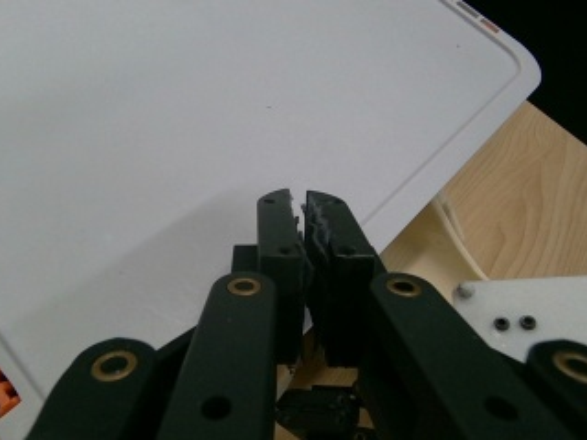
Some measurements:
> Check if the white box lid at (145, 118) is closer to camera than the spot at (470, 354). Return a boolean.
false
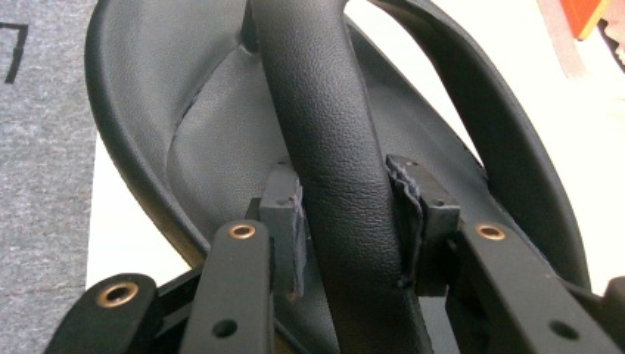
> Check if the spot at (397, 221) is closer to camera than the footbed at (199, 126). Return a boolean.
true
